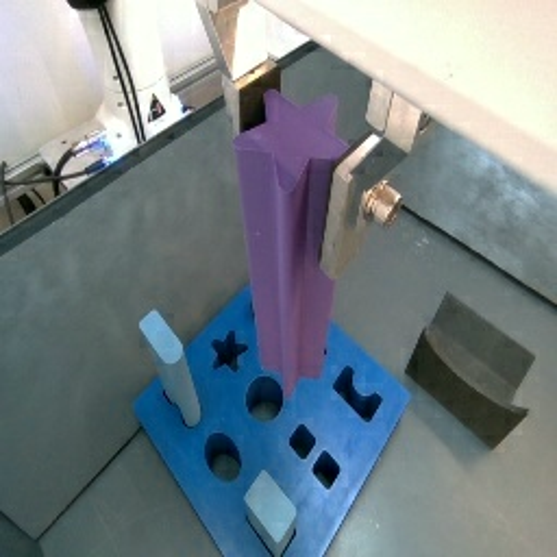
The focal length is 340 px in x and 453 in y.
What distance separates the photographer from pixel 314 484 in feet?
1.130

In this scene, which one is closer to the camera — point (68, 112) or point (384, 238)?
point (384, 238)

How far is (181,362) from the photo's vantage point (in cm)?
30.6

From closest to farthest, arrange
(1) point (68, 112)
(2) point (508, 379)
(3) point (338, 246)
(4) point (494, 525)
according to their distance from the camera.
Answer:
(3) point (338, 246) → (4) point (494, 525) → (2) point (508, 379) → (1) point (68, 112)

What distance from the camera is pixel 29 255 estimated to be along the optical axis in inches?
14.10

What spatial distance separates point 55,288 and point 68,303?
0.018m

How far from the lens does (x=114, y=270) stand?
408mm

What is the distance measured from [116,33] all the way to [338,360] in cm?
47.1

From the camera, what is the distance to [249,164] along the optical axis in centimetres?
12.6

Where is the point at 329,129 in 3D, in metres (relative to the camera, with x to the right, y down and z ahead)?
(0.022, -0.044, 0.131)

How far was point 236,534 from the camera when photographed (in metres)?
0.322

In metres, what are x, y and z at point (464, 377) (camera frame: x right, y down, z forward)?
(0.225, 0.085, 0.394)

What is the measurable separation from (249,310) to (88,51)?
688mm

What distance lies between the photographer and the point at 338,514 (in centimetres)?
33.0

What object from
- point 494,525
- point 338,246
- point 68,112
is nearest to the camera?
point 338,246

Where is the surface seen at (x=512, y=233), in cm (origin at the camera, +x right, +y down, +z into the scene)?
(38.1, -5.6, 53.5)

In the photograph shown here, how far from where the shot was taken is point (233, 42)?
120 millimetres

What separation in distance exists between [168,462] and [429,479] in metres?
0.296

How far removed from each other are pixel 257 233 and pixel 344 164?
48 millimetres

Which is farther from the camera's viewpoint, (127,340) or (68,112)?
(68,112)

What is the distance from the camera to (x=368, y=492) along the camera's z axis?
15.21 inches

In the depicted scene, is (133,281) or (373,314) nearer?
(133,281)

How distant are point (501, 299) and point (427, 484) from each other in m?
0.269
